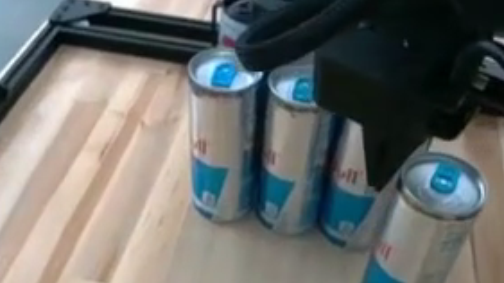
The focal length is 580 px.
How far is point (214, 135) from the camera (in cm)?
41.7
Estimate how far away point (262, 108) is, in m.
0.42
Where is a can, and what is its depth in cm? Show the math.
Location: (424, 226)
Endpoints: (390, 217), (459, 250)
Size in the image = sqrt((459 - 390)^2 + (250 - 217)^2) = 76 px
Actual size ≈ 4.7 cm
Depth = focal length * actual size / size in the image = 580 * 4.7 / 76 = 35.9 cm
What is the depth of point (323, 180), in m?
0.45
